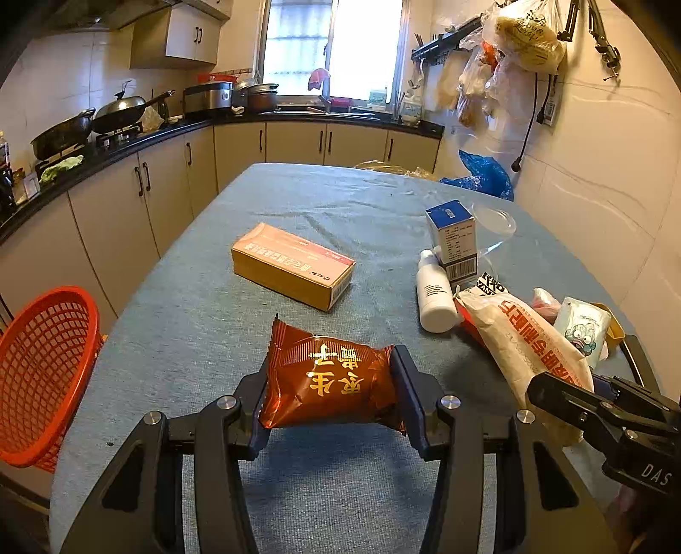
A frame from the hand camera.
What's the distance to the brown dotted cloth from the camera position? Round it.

No brown dotted cloth in view, so I can't say.

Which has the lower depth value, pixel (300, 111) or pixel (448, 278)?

pixel (448, 278)

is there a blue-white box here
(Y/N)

Y

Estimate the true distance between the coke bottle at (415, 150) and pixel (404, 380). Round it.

I'd need a view that shows the coke bottle, and this one doesn't.

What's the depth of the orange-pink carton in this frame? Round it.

20 cm

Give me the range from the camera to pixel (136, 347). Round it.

15 cm

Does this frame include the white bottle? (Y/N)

Y

